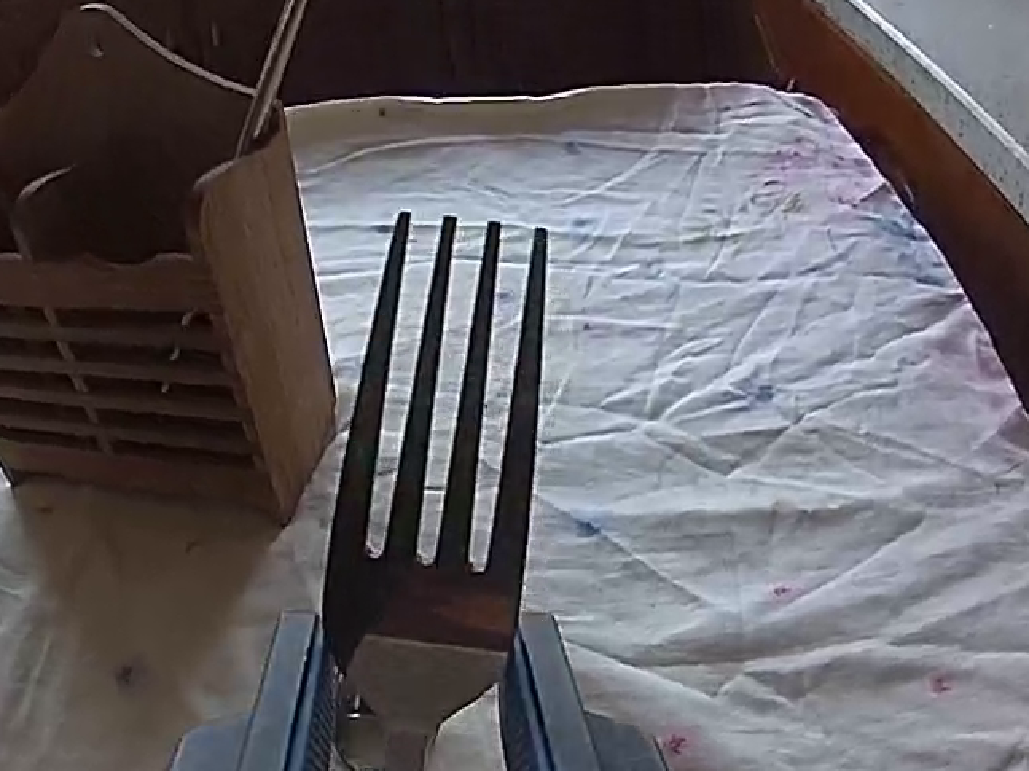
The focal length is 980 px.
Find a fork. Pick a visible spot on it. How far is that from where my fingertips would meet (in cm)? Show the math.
Where the fingertips would meet: at (414, 659), depth ≈ 12.9 cm
Fork: at (416, 630), depth ≈ 11.4 cm
Forward = object depth - fingertip depth = 11.4 - 12.9 = -1.5 cm
Right of the fingertips ≈ 0.0 cm
Down from the fingertips ≈ -0.8 cm
Distance = sqrt(forward^2 + right^2 + down^2) = sqrt((-1.5)^2 + 0.0^2 + (-0.8)^2) = 1.7 cm
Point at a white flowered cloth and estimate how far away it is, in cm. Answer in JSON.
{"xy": [805, 558], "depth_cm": 31.4}
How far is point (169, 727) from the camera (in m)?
0.300
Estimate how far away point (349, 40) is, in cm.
130.4
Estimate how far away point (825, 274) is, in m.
0.441
